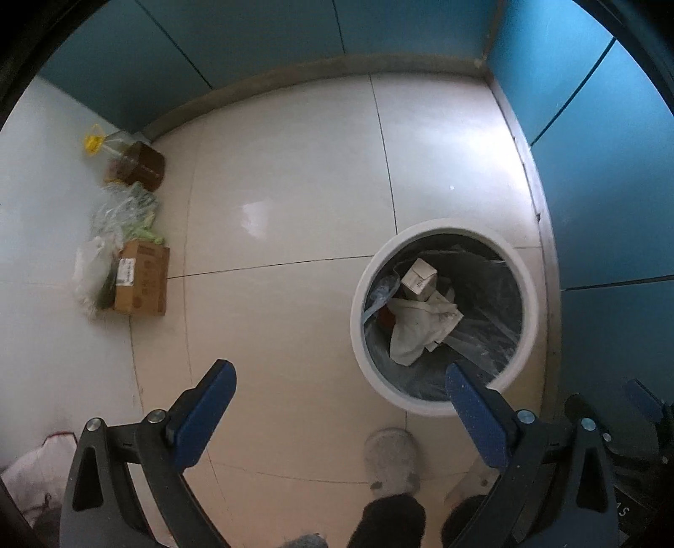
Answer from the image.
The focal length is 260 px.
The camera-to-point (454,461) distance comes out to 46.8cm.
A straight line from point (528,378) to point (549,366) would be 6.2cm long.
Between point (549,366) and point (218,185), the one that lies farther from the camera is point (218,185).
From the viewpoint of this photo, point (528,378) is 44.9cm away.
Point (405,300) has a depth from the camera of 36.9cm.
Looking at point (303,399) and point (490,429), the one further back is point (303,399).
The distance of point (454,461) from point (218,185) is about 93.0cm.
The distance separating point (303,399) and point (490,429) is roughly 52.2cm.
